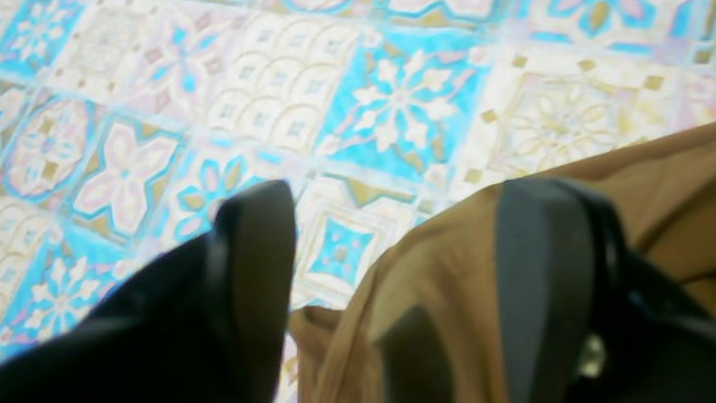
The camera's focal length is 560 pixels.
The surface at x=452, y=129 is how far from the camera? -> roughly 28.1 cm
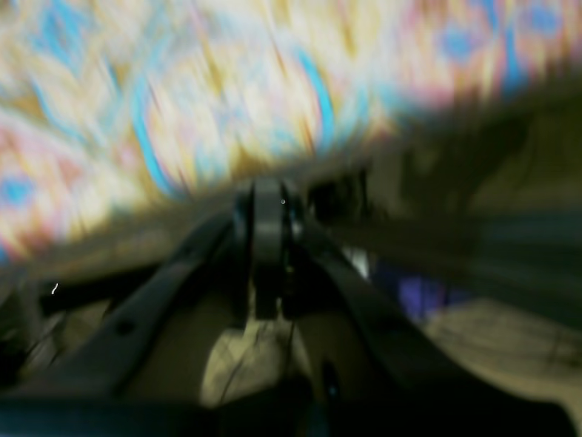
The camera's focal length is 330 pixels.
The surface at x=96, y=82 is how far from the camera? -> roughly 14.8 cm
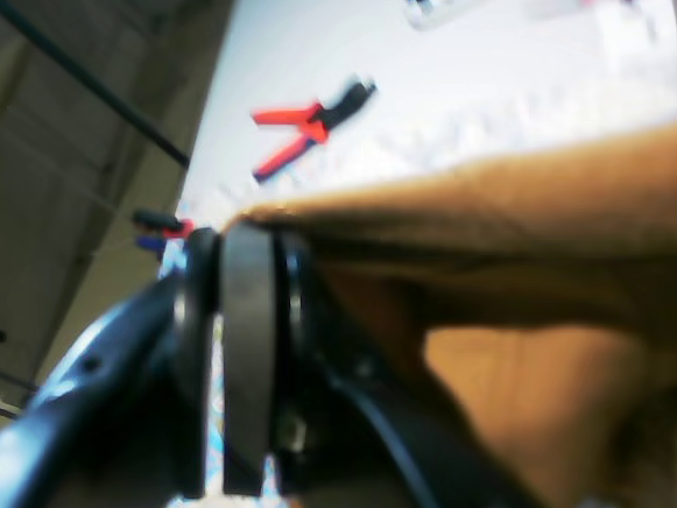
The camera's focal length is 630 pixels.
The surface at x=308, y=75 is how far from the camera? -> roughly 97.6 cm
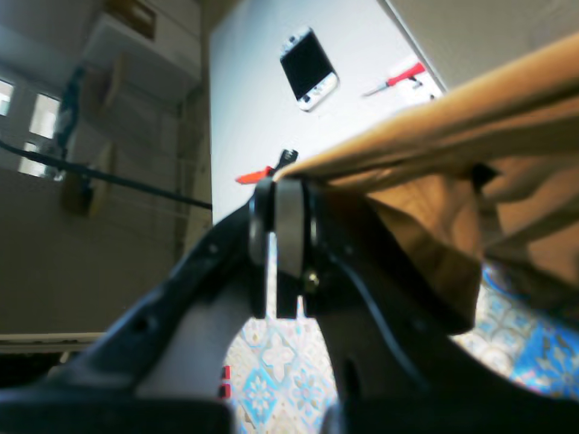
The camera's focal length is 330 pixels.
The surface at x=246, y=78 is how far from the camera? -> roughly 105.4 cm
